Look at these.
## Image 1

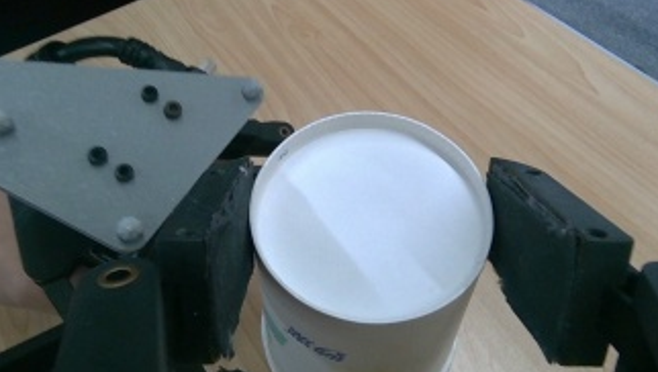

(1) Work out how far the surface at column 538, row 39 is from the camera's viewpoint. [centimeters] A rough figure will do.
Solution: ~40 centimeters
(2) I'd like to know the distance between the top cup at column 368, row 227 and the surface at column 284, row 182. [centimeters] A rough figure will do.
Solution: ~2 centimeters
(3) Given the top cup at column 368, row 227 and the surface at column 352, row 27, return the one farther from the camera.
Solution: the surface at column 352, row 27
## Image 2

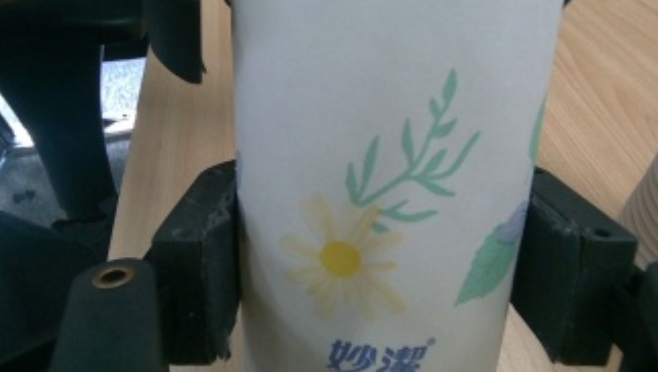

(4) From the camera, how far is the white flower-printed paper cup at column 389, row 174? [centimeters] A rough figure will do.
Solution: ~7 centimeters
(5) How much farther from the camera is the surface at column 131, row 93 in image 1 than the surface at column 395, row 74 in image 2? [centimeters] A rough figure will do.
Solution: 5 centimeters
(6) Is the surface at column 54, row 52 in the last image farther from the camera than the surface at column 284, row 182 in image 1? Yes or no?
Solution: yes
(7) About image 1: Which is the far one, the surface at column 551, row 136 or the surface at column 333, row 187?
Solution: the surface at column 551, row 136
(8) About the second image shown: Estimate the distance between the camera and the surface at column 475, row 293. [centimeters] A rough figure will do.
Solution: ~7 centimeters
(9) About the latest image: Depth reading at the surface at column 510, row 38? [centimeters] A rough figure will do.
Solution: ~6 centimeters
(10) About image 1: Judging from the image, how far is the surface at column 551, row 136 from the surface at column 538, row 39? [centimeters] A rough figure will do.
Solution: ~11 centimeters
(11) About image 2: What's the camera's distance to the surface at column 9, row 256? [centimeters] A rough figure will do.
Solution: ~28 centimeters
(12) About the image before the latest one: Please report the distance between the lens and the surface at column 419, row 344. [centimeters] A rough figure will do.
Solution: ~9 centimeters
